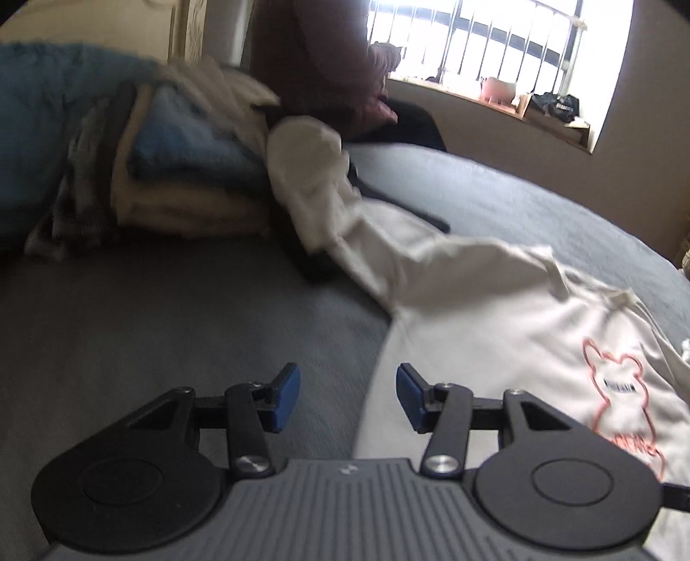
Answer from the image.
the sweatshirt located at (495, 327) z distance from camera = 11.1 inches
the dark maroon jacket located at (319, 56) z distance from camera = 20.1 inches
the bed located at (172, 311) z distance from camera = 9.6 inches
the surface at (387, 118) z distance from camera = 29.3 inches
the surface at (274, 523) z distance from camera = 1.8 inches
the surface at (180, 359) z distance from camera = 8.3 inches
